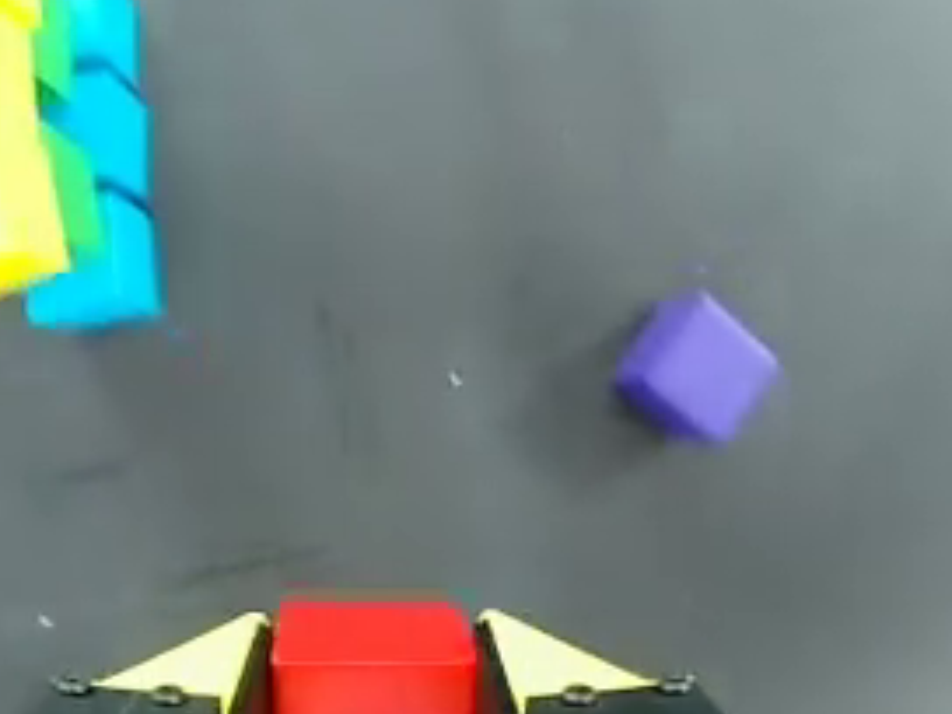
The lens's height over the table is 0.210 m.
